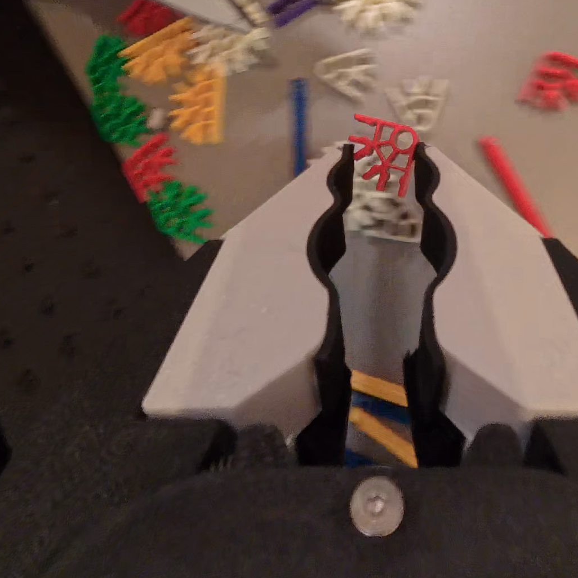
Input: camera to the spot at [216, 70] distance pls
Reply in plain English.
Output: 0.208 metres from the camera.
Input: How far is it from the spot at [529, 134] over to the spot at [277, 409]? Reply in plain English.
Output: Around 0.149 metres, point to point.
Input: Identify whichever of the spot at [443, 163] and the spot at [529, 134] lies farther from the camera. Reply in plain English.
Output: The spot at [529, 134] is the farther one.
